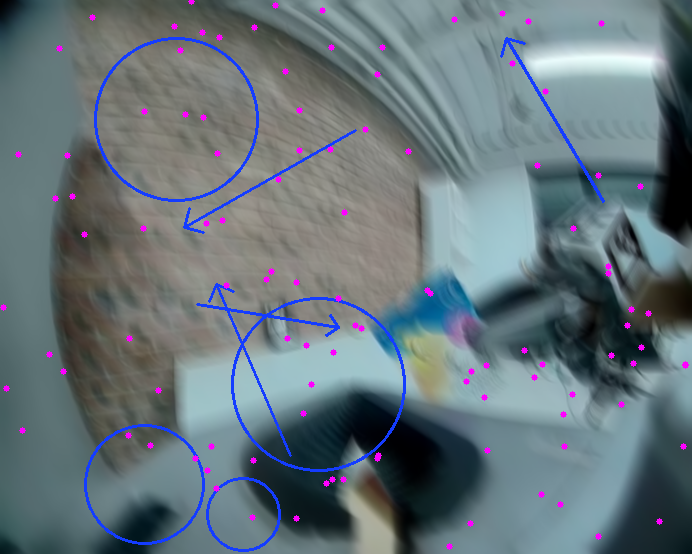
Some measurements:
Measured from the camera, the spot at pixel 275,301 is 0.773 m away.
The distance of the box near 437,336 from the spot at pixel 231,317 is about 0.704 m.
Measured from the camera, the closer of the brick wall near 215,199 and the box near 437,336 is the box.
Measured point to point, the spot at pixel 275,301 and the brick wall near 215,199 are 0.447 m apart.
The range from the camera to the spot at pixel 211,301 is 0.602 m.
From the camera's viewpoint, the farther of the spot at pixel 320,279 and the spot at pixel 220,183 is the spot at pixel 320,279.
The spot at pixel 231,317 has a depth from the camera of 0.646 m.
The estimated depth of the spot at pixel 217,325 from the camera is 0.608 m.
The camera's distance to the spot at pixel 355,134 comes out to 1.145 m.
